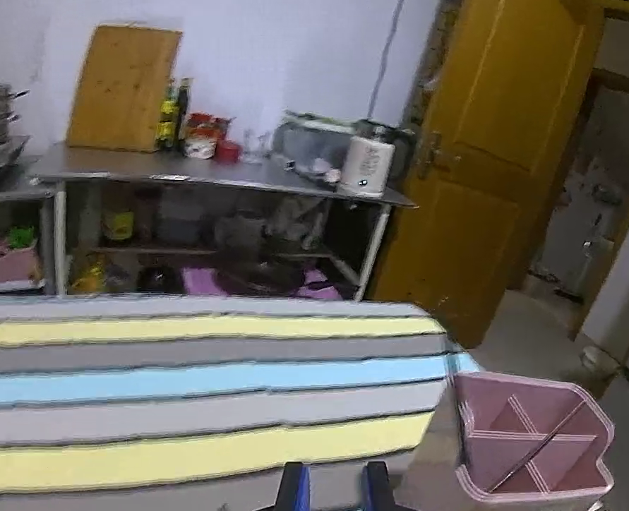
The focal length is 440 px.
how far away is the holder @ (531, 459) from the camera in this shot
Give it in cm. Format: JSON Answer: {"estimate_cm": 26.9}
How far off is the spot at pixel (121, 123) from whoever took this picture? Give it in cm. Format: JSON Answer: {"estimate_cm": 134.3}
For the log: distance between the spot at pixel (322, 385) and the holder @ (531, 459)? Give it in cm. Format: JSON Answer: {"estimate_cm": 25.5}
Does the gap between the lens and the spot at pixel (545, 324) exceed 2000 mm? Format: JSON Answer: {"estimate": true}
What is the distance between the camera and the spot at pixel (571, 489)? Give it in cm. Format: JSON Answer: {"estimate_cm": 28.0}
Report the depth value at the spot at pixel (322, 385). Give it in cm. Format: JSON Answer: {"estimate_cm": 47.1}
